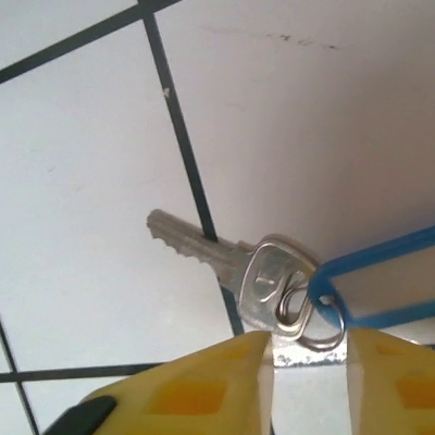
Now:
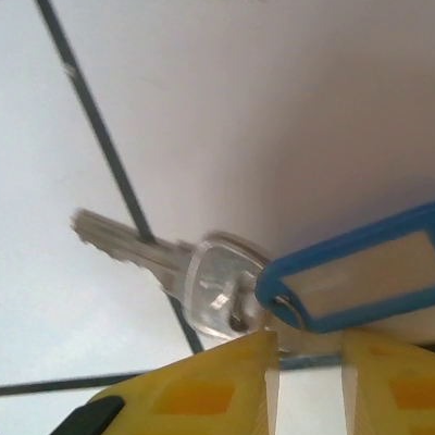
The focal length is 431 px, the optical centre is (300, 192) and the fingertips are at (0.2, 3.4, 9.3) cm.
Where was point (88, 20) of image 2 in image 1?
[188, 53]
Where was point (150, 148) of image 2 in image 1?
[225, 160]
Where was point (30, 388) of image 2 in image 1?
[77, 373]
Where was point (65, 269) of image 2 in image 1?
[133, 261]
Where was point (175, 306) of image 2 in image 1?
[226, 297]
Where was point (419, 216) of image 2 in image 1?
out of view
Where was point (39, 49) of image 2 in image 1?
[142, 74]
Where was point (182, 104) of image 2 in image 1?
[256, 126]
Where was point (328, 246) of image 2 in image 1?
[373, 251]
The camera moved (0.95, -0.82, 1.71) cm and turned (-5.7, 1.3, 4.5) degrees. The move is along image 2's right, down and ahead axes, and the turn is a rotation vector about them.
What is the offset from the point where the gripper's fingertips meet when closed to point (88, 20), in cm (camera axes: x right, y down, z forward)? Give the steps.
Match in image 1: (188, 53)
Lens distortion: small
Without the rotation = (188, 53) rotated by (5.7, -1.3, -4.5) degrees = (160, 13)
Parallax in x = 160 − 88 = 72 px
Pixels from centre = 160 − 300 = -140 px
Depth = (focal length × move right − pixels from centre × move ahead) / parallax = (431 × 0.95 − (-140) × 1.71) / 72 = (409.45 − (-239.4)) / 72 = 648.85 / 72 = 9.0 cm
Right of the camera = (x − centre x) × depth / focal length = (88 − 300) × 9.0 / 431 = -4.4 cm
Down from the camera = (y − centre y) × depth / focal length = (20 − 192) × 9.0 / 431 = -3.6 cm
From the fingertips = (right, down, depth) − fingertips = (-4.4, -3.6, 9.0) − (0.2, 3.4, 9.3) = (-4.6, -7.0, -0.3) cm
Would the fingertips close on that exact spot? no
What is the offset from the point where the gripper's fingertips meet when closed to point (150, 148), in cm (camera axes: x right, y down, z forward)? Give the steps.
Match in image 1: (225, 160)
Lens distortion: small
Without the rotation = (225, 160) rotated by (5.7, -1.3, -4.5) degrees = (210, 123)
Parallax in x = 210 − 150 = 60 px
Pixels from centre = 210 − 300 = -90 px
Depth = (focal length × move right − pixels from centre × move ahead) / parallax = (431 × 0.95 − (-90) × 1.71) / 60 = (409.45 − (-153.9)) / 60 = 563.35 / 60 = 9.4 cm
Right of the camera = (x − centre x) × depth / focal length = (150 − 300) × 9.4 / 431 = -3.3 cm
Down from the camera = (y − centre y) × depth / focal length = (148 − 192) × 9.4 / 431 = -1.0 cm
From the fingertips = (right, down, depth) − fingertips = (-3.3, -1.0, 9.4) − (0.2, 3.4, 9.3) = (-3.5, -4.4, 0.1) cm
Would the fingertips close on that exact spot? no
